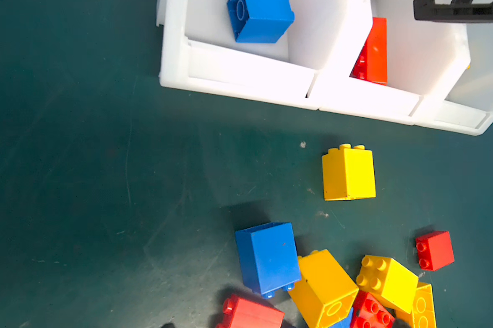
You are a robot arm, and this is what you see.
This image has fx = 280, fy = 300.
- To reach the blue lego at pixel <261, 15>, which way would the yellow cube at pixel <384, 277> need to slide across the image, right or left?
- left
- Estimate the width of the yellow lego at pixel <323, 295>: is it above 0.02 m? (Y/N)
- Y
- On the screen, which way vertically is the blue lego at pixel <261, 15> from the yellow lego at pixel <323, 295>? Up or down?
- up
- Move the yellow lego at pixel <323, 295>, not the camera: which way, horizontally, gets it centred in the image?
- left
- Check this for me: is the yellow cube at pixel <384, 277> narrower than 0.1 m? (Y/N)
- Y
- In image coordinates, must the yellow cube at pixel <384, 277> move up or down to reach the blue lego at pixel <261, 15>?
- up
